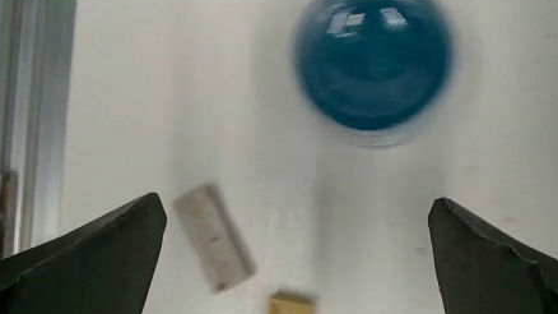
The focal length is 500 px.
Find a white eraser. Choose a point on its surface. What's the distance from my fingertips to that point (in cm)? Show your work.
Where the fingertips would meet: pixel (295, 208), depth ~ 14.9 cm
White eraser: pixel (212, 235), depth ~ 25.0 cm
Forward = object depth - fingertip depth = 25.0 - 14.9 = 10.1 cm
Right of the fingertips ~ -4.6 cm
Down from the fingertips ~ 2.5 cm
Total distance = sqrt(forward**2 + right**2 + down**2) = sqrt(10.1**2 + (-4.6)**2 + 2.5**2) = 11.4 cm
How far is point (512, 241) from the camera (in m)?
0.107
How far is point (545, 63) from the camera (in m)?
0.244
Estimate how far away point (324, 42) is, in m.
0.184
